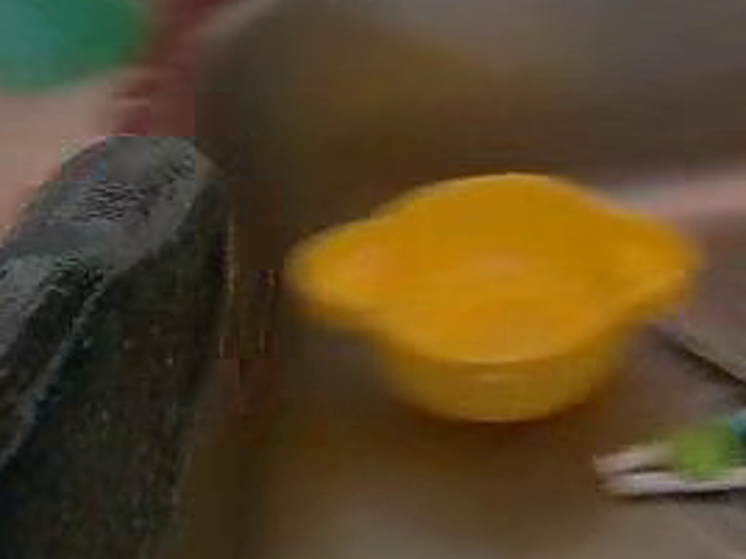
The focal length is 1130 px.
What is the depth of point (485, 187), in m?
0.452
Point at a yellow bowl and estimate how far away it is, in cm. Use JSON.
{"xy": [494, 287], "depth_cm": 43.6}
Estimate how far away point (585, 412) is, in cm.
41.8
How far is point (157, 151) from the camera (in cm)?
9.4
